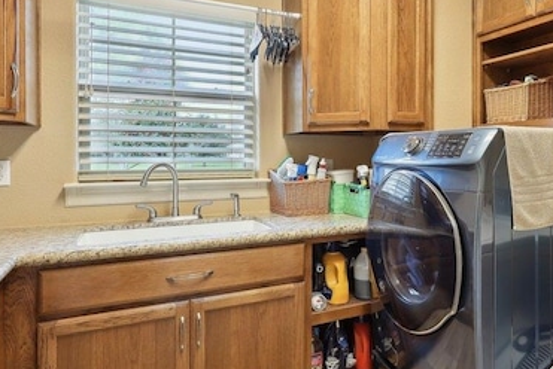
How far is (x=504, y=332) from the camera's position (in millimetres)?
1221

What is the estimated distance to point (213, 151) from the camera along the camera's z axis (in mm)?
2327

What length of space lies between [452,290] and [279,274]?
28.6 inches

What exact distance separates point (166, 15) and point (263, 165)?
936mm

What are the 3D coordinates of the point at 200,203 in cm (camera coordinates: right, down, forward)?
(-37, 9, 227)

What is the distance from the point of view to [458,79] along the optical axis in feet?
7.04

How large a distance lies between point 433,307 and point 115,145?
1667 millimetres

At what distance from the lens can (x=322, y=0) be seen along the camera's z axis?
2.07 m

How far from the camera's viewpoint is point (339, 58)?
207cm

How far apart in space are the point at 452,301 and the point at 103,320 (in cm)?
118

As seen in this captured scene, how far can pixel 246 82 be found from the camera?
93.0 inches

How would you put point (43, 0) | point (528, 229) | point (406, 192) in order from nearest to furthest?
point (528, 229) < point (406, 192) < point (43, 0)

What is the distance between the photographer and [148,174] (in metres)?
2.09

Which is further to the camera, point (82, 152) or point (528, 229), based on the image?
point (82, 152)

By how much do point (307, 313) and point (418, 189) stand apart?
76cm

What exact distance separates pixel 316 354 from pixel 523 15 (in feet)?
6.29

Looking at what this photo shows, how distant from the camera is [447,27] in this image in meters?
2.10

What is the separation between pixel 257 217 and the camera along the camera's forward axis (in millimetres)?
2242

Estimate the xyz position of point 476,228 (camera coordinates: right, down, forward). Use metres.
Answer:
(0.61, 0.13, 1.18)

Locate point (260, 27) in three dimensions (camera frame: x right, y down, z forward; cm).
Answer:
(-7, -81, 209)

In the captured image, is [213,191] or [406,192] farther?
[213,191]

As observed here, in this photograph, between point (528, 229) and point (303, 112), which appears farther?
point (303, 112)

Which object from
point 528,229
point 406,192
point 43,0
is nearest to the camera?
point 528,229
